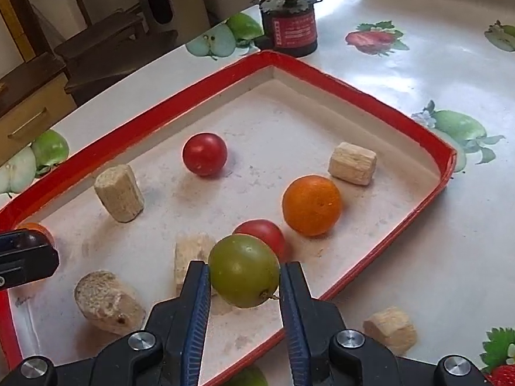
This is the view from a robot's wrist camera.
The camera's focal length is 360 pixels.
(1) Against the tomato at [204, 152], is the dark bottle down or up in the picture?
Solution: up
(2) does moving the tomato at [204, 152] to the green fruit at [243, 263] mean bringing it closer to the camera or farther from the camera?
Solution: closer
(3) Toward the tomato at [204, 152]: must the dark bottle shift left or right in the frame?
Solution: left
